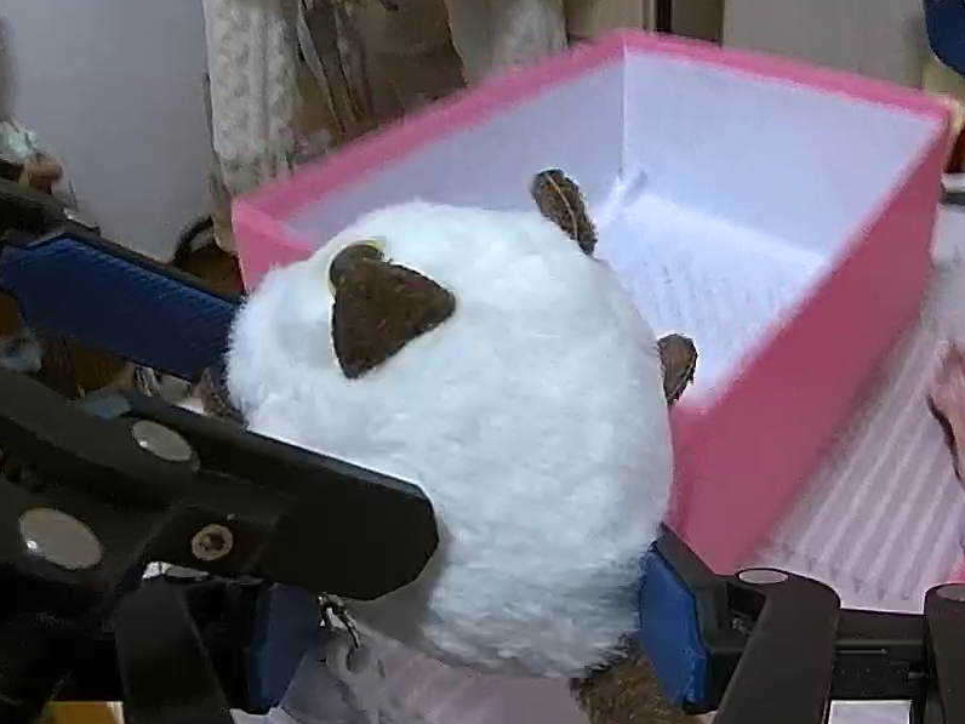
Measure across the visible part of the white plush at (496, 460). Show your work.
True size ≈ 7.8 cm
Opposite edges: (357, 222), (611, 656)
Size in pixels = √((611 - 357)² + (656 - 222)²) = 503 px
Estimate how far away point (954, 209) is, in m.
0.56
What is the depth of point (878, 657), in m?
0.08
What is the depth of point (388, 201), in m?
0.41
